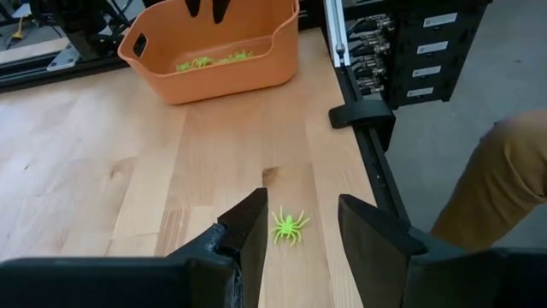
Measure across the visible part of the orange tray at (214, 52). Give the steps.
True size ≈ 19.9 cm
Opposite edges: (117, 52), (297, 52)
Apparent size = 297 − 117 = 180 px
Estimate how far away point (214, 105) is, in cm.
34.2
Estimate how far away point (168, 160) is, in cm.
29.6
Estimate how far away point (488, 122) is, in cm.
128.6
